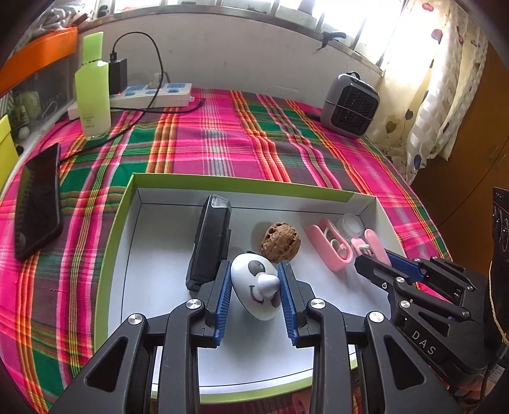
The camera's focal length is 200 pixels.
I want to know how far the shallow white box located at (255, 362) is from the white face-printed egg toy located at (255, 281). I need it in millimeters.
They're about 60 mm apart.

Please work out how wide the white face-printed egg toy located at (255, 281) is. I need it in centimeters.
Roughly 2.5 cm.

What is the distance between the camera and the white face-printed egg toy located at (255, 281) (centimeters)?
Depth: 10.3 cm.

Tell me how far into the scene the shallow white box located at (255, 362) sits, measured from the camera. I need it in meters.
0.102 m.

